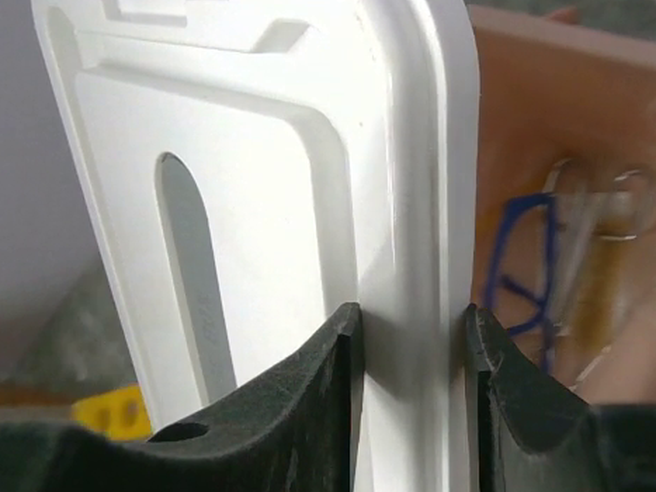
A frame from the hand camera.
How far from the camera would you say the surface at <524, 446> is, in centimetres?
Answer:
The depth is 6.6 centimetres.
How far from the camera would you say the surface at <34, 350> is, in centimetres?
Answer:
The depth is 74.7 centimetres.
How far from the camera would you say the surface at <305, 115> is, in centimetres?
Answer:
The depth is 14.3 centimetres.
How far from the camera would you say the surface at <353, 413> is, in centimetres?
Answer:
The depth is 14.3 centimetres.
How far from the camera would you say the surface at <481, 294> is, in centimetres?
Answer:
The depth is 41.6 centimetres.
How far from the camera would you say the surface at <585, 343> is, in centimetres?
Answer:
The depth is 37.1 centimetres.
